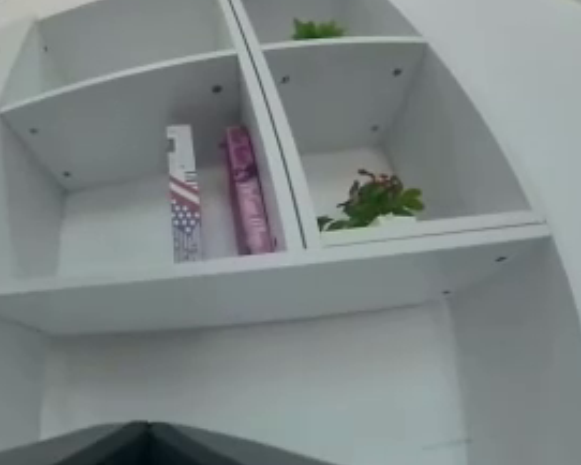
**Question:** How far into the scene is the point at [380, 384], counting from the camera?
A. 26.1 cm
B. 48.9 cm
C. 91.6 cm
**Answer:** B

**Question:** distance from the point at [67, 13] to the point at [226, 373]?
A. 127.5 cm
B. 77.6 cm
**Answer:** B

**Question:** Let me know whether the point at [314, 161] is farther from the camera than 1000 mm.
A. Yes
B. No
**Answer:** B

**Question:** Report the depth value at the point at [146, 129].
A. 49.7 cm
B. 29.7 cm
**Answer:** A

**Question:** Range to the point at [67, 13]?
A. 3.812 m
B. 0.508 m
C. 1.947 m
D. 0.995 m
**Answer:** B

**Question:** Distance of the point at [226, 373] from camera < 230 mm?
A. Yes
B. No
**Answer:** B

